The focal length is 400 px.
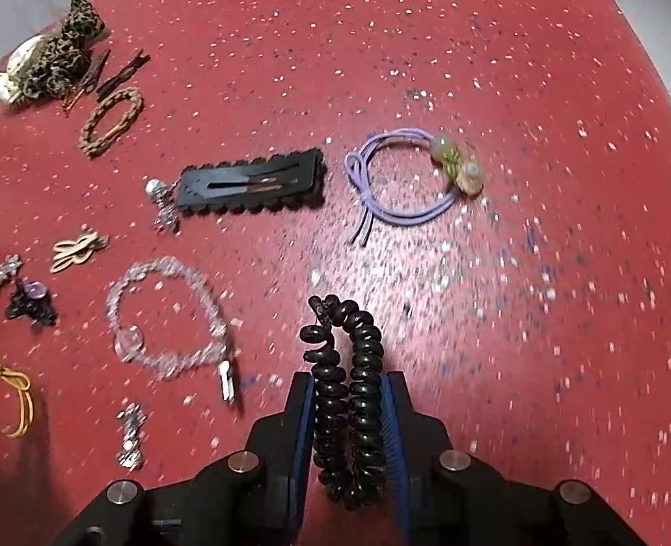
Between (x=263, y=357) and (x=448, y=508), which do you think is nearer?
(x=448, y=508)

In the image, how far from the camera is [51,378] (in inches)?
7.75

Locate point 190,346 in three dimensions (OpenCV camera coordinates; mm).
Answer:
(-70, 35, 181)

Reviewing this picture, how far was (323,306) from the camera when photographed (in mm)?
137

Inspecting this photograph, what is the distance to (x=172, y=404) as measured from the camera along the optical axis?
0.574 ft

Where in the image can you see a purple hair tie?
[409,183]

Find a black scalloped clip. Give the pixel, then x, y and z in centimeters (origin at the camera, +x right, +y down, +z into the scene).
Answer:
(252, 189), at (-4.1, -4.1, 19.3)

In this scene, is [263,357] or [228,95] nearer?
[263,357]

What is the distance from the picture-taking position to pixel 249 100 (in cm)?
21.9

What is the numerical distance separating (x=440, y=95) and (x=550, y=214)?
3.36 inches

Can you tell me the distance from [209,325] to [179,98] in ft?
0.518

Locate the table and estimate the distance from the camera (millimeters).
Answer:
(552, 101), 179 millimeters

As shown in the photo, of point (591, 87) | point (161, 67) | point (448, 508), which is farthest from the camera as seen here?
point (161, 67)

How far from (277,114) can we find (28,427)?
0.255 metres

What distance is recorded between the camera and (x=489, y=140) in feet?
0.589

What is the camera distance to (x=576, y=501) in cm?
5.5

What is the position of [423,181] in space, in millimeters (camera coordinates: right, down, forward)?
(41, -43, 180)

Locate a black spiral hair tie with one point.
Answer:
[350,401]

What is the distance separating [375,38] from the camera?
0.215 m

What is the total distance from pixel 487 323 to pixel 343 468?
0.085m

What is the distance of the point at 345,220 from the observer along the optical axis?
183 millimetres
